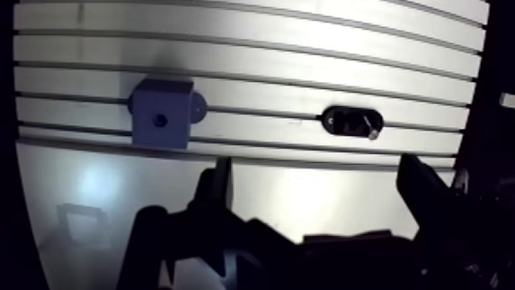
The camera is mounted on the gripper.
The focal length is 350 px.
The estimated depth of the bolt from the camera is 0.515 m.
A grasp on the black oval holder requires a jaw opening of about 0.046 m.
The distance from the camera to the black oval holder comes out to 0.519 m.
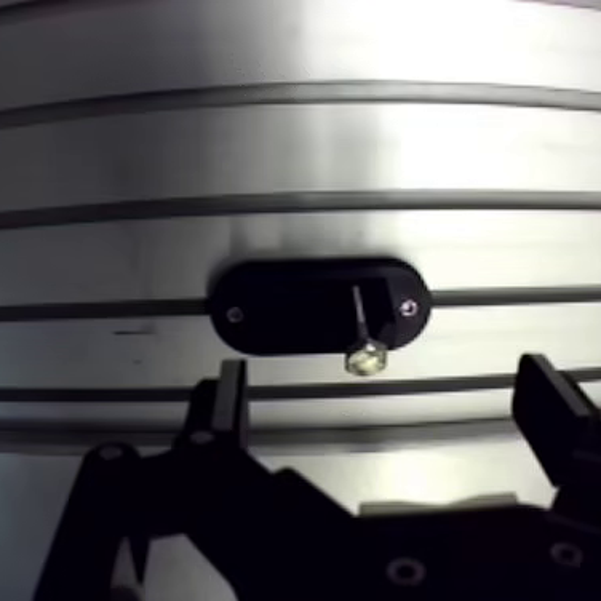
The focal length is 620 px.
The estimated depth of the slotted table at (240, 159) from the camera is 0.268 m.
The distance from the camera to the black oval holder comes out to 0.282 m.
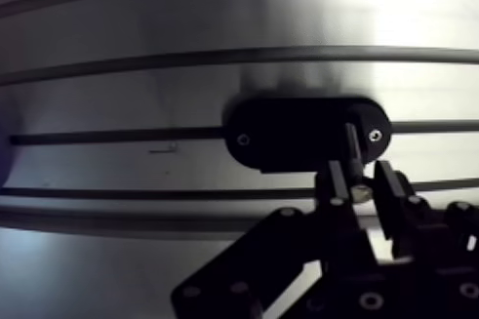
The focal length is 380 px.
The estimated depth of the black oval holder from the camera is 0.224 m.
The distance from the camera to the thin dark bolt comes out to 0.189 m.
